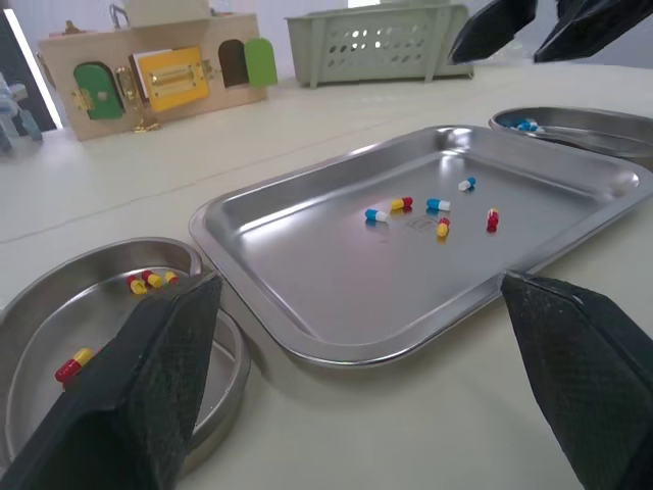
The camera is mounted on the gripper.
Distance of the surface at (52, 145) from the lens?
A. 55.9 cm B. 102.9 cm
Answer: A. 55.9 cm
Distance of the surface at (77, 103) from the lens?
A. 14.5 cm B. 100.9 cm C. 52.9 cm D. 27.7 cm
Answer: C. 52.9 cm
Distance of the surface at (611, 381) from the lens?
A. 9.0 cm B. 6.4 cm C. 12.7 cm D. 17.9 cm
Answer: B. 6.4 cm
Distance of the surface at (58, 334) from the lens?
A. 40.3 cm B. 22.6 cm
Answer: B. 22.6 cm
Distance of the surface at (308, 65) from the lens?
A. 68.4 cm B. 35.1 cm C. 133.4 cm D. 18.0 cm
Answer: A. 68.4 cm
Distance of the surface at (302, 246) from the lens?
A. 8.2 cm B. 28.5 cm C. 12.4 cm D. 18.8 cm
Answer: B. 28.5 cm
